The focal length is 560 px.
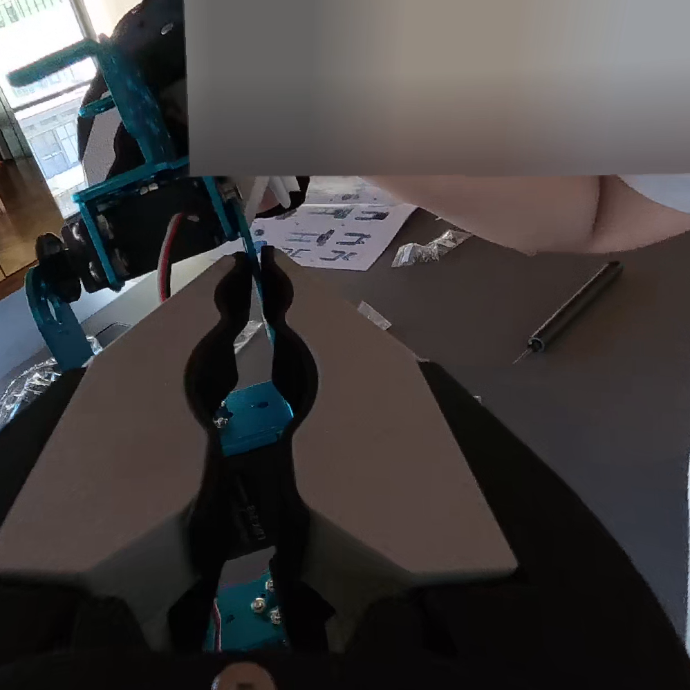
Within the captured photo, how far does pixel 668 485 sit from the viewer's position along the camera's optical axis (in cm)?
41.2

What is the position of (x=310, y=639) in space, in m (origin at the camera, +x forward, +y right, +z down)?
(0.263, -0.020, 0.133)

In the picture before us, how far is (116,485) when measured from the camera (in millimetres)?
72

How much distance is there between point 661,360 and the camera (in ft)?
1.670

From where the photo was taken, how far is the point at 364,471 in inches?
3.10

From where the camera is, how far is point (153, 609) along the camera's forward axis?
72 mm

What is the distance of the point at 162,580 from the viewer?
0.229ft

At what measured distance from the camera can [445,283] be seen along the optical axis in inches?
26.44

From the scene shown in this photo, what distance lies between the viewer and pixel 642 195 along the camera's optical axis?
1.181 feet

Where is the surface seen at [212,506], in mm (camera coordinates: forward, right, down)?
(74, -19, 21)

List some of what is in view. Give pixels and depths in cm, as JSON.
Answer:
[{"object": "printed sheet", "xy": [330, 228], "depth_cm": 86.0}, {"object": "servo block", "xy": [151, 220], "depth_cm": 14.2}, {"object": "dark rod", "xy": [567, 314], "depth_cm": 56.1}]
